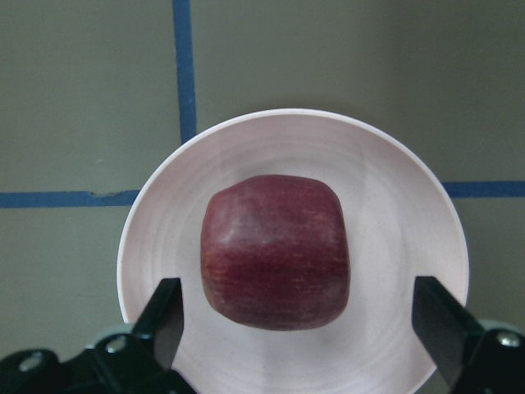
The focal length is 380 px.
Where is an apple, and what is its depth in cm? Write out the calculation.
Location: (276, 260)
Endpoints: (275, 175), (275, 329)
Size in pixels = 329 − 175 = 154 px
Real size ≈ 6.9 cm
Distance from the camera = focal length × real size ÷ size in pixels = 380 × 6.9 ÷ 154 = 17.0 cm
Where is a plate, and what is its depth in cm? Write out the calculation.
Location: (402, 222)
Endpoints: (119, 251), (466, 251)
Size in pixels = 466 − 119 = 347 px
Real size ≈ 19.2 cm
Distance from the camera = focal length × real size ÷ size in pixels = 380 × 19.2 ÷ 347 = 21.0 cm
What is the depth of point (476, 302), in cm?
24.7
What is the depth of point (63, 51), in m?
0.223
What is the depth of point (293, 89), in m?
0.224
